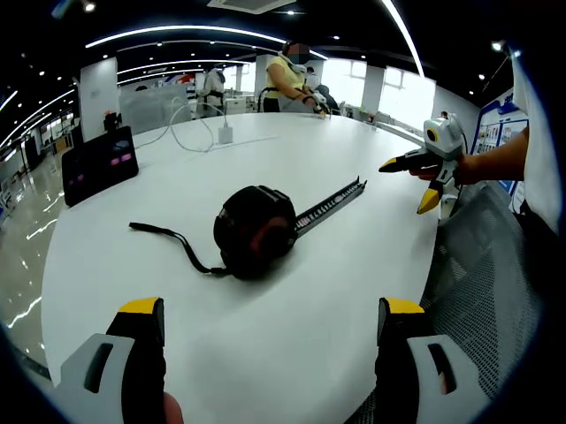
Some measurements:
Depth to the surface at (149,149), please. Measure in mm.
Looks like 529 mm.
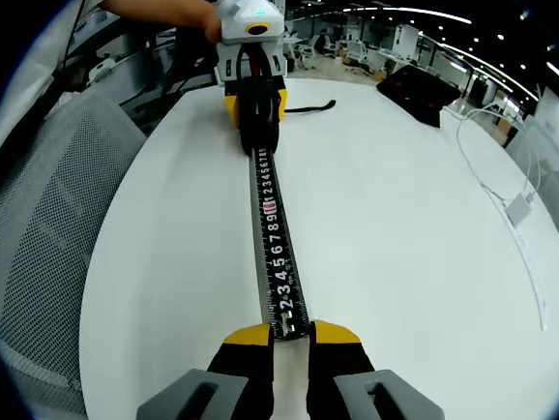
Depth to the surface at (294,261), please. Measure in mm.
Looks like 144 mm.
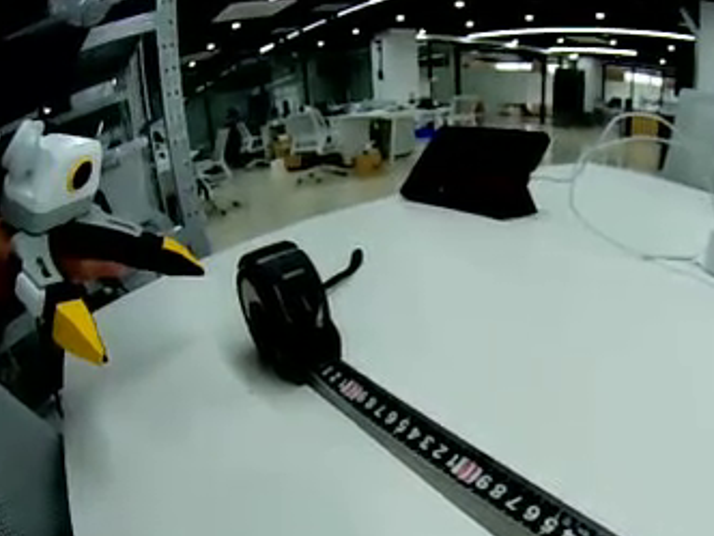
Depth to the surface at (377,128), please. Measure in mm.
Looks like 4613 mm.
